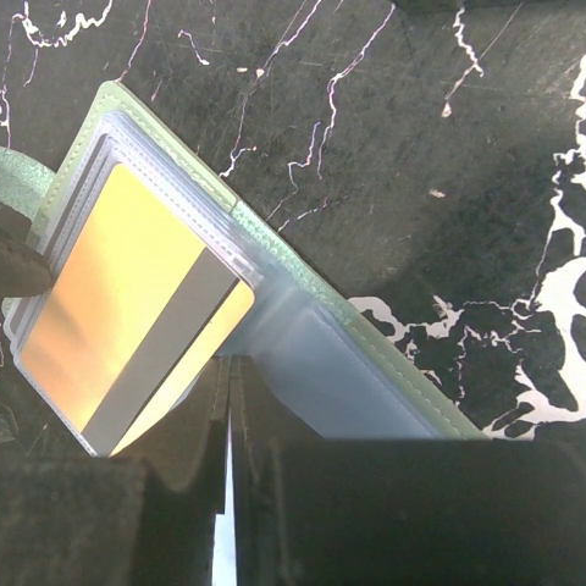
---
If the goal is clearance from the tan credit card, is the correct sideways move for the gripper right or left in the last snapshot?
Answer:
right
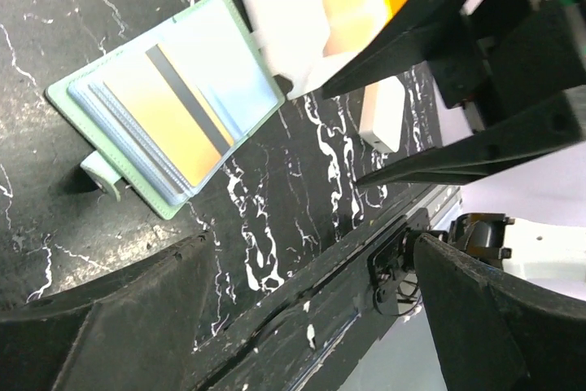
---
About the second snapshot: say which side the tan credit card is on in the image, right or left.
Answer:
left
